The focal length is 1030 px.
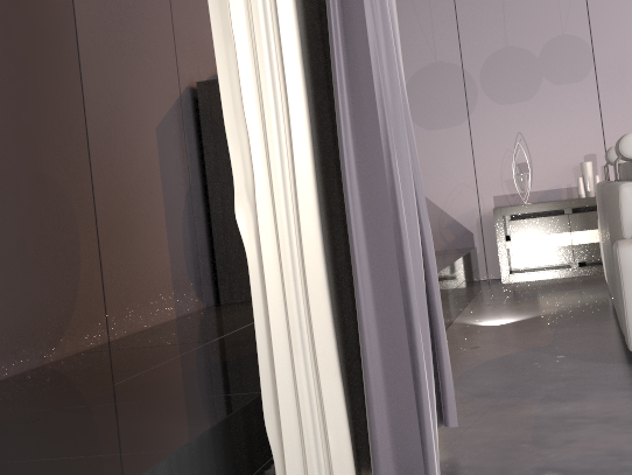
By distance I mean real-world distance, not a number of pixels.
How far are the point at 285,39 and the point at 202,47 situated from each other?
2952 millimetres

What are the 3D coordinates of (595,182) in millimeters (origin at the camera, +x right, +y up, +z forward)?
(2050, 401, 7500)

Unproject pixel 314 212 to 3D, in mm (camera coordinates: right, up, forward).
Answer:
(-4, 56, 2354)

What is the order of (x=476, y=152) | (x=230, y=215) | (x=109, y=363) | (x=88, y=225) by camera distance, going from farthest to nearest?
(x=476, y=152), (x=230, y=215), (x=88, y=225), (x=109, y=363)

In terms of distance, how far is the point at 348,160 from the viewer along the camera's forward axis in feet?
7.68

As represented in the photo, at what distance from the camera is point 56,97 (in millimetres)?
3684

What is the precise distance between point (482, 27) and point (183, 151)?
383cm

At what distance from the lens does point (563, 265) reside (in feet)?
25.4

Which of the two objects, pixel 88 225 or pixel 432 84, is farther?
pixel 432 84

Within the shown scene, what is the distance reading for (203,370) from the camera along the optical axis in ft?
9.37

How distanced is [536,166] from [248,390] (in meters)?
5.79

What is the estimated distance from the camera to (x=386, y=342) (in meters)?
2.37

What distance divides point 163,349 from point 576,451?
1.41 metres

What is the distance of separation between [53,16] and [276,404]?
2.24m

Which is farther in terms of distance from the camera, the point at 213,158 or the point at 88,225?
the point at 213,158

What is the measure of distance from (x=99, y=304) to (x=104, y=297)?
0.05 m

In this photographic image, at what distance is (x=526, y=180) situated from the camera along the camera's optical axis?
25.0 feet

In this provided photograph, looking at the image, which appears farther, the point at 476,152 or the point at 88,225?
the point at 476,152

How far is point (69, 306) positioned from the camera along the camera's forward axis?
11.9ft

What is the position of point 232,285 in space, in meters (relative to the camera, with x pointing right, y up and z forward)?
(-0.40, -0.22, 4.97)

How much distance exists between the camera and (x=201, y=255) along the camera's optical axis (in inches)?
193

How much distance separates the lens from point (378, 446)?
2368mm

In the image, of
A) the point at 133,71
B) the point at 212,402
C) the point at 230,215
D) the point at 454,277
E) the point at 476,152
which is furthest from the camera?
the point at 476,152
